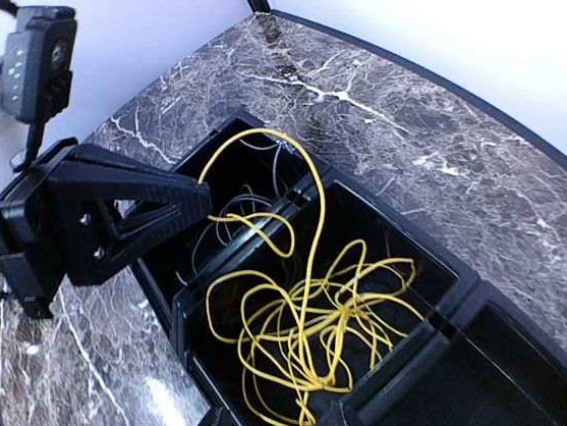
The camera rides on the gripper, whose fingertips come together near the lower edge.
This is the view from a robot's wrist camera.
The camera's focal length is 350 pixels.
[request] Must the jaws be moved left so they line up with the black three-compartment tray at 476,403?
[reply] no
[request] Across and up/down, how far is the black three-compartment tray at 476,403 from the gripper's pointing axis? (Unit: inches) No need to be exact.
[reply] 5 inches to the right and 4 inches down
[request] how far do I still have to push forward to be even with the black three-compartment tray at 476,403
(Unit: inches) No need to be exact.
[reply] 3 inches
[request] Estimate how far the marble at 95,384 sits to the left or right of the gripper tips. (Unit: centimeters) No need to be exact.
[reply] 19 centimeters to the left
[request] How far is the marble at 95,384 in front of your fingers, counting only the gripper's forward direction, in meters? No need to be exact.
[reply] 0.16 meters
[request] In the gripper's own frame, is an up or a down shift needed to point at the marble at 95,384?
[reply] down
